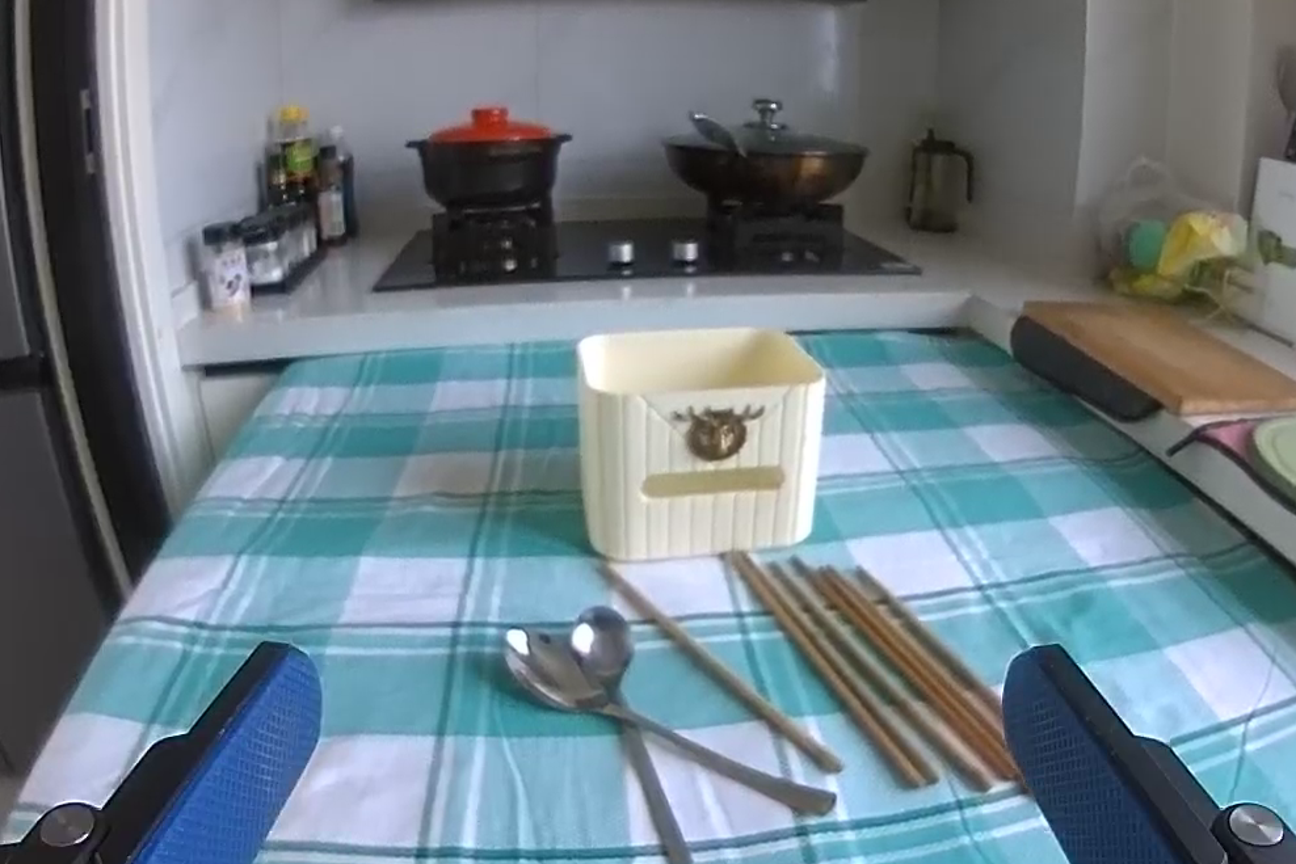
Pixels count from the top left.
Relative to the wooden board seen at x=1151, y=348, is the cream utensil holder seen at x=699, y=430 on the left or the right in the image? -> left
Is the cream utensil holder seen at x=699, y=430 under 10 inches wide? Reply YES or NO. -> YES
